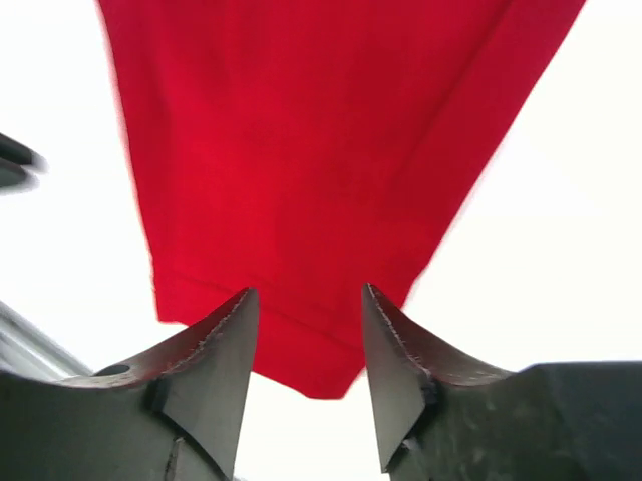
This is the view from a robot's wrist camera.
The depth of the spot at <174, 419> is seven centimetres.
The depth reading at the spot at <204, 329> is ten centimetres.
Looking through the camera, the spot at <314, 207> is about twenty-four centimetres away.
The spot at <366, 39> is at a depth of twenty centimetres.
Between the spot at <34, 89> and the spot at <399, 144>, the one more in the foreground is the spot at <399, 144>.
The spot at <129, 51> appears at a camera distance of twenty-six centimetres.
